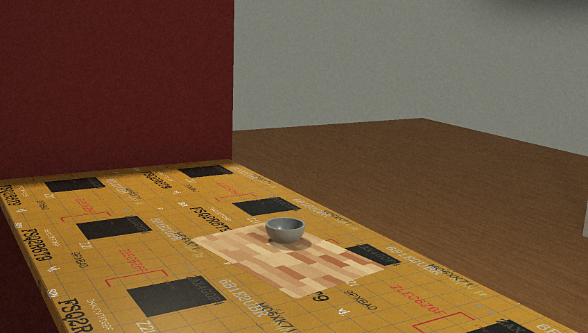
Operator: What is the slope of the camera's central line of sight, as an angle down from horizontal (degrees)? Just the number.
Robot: 14
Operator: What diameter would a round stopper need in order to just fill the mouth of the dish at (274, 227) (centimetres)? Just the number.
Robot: 7
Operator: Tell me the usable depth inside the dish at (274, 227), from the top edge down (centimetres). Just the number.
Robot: 3
